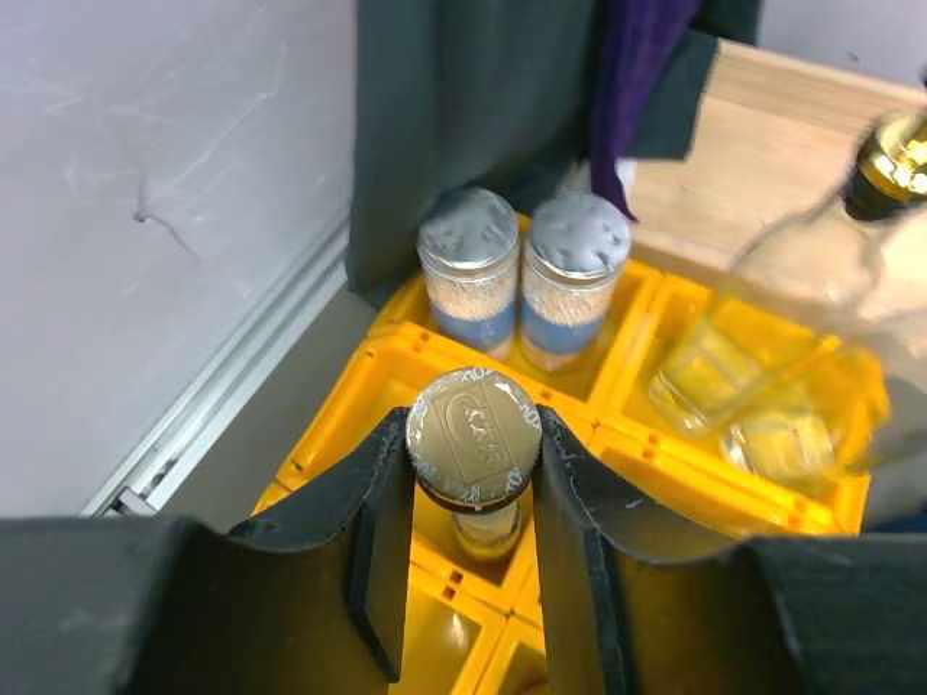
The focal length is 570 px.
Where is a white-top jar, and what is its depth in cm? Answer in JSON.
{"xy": [577, 246], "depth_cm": 31.0}
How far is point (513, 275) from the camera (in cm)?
34.5
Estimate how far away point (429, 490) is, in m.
0.119
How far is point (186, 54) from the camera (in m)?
0.352
